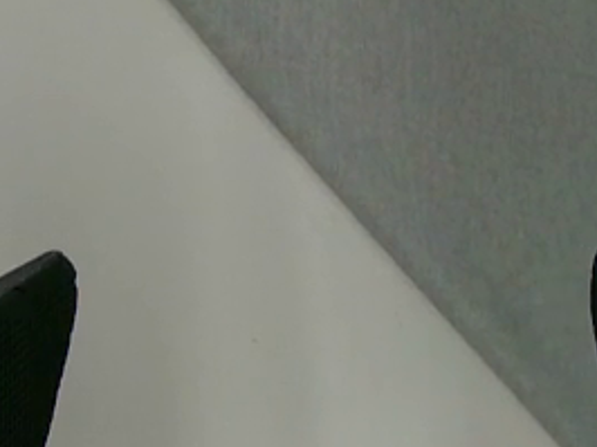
Say the depth of the spot at (245,367). Measure in cm.
45.8 centimetres.
How far off is the spot at (93,245) from whoever took this picture? Measure in cm.
44.5 centimetres.
Give an estimate of the distance between the spot at (402,387) and the spot at (344,367). Measure in cm.
3.6 centimetres.
how far is it the spot at (79,196) to the spot at (245,367)
Measure in cm.
12.0 centimetres.
